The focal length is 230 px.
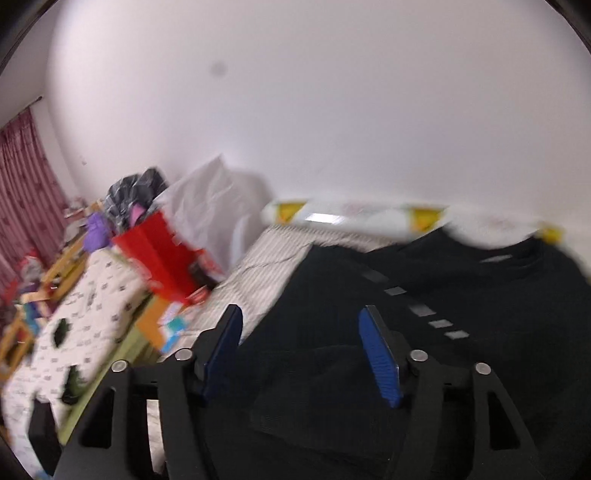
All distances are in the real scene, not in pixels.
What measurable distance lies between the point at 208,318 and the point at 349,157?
0.325 m

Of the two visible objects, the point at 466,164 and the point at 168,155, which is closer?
the point at 466,164

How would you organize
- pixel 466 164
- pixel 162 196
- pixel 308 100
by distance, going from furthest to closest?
pixel 162 196, pixel 308 100, pixel 466 164

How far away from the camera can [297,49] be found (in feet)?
0.866

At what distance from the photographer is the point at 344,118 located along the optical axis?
1.019 ft

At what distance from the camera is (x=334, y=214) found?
0.371 metres

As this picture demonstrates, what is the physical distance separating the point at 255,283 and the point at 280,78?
325 mm

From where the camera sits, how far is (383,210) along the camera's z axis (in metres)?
0.333

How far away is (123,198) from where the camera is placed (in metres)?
0.496

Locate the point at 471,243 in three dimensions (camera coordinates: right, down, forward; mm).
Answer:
(240, 3, 257)

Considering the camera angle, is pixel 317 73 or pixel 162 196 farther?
pixel 162 196

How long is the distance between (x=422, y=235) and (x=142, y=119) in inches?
29.96

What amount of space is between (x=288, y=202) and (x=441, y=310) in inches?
12.24

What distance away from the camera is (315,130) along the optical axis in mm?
346

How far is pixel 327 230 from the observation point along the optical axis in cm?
38.7

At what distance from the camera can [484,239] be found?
0.248m

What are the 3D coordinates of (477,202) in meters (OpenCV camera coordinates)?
(0.270, -0.059, 0.272)
